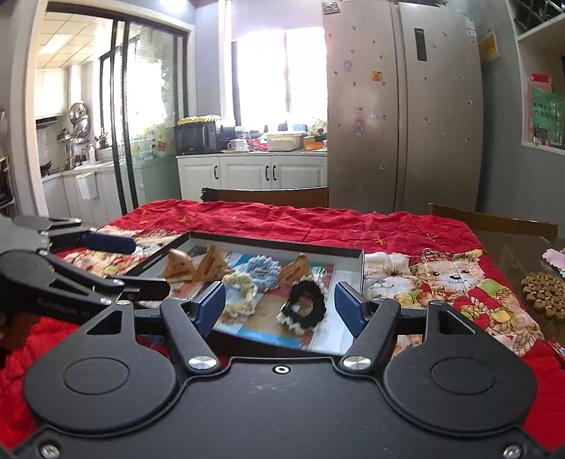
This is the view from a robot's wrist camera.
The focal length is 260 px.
Input: the depth at pixel <138, 225>? (in cm) Just the number.
Output: 63.6
Input: please estimate depth for pixel <228, 330>
(in cm) Just the number.
Output: 28.7
Input: Which one is deeper in the image, pixel <94, 92> or pixel <214, 177>?
Output: pixel <94, 92>
Input: At what distance from the camera does pixel <371, 290> appear? (in cm) Just the number.
Output: 35.6
